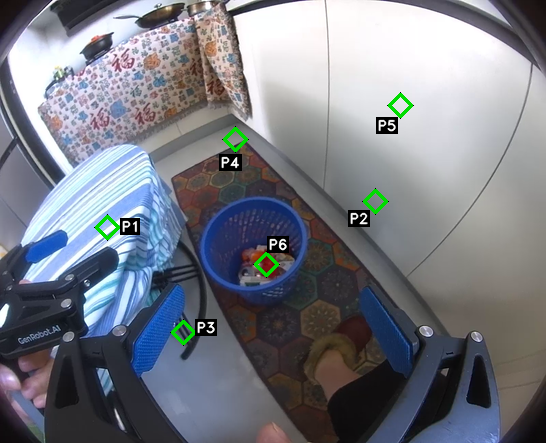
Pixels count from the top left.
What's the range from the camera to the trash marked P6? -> Approximately 22.9 inches.
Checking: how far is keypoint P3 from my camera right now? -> 23.0 inches or so.
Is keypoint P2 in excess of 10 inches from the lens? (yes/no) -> Yes
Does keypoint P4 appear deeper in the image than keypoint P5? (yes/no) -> Yes
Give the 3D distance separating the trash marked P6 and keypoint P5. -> About 19.9 inches apart.
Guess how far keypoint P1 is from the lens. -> Around 10.9 inches.
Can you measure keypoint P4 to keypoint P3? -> Looks like 39.8 inches.
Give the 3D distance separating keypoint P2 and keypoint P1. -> That's roughly 23.0 inches.
